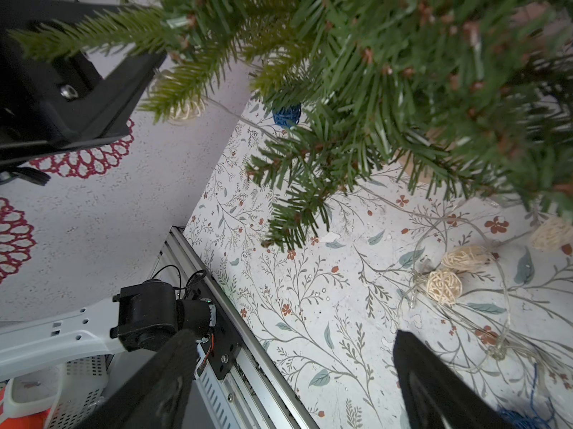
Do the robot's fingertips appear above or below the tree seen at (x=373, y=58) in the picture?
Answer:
Below.
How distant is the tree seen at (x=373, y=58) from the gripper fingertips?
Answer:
Approximately 99 millimeters.
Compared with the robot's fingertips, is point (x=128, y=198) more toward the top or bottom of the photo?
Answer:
Top.
